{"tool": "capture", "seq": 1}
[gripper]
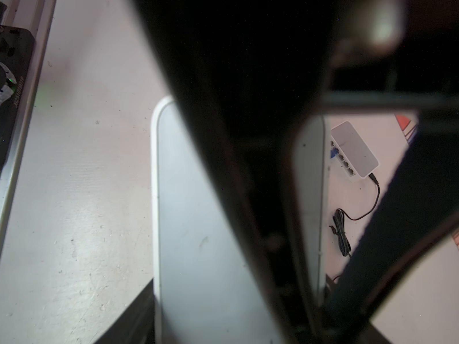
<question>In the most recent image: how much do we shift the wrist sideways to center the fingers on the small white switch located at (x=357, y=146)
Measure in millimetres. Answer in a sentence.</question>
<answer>Taken left-right from the claw, the small white switch located at (x=357, y=146) is located 233mm to the right.</answer>
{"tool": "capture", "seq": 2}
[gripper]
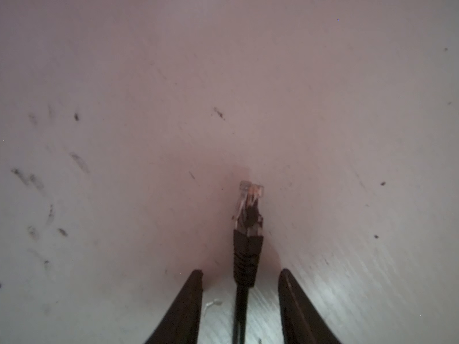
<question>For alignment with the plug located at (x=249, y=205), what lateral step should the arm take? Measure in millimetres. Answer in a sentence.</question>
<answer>Relative to the jaws, the side-to-side position of the plug located at (x=249, y=205) is 7mm to the right.</answer>
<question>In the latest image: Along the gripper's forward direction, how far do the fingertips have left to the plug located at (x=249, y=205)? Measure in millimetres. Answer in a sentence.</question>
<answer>Along where the gripper points, the separation between its tips and the plug located at (x=249, y=205) is 13mm.</answer>
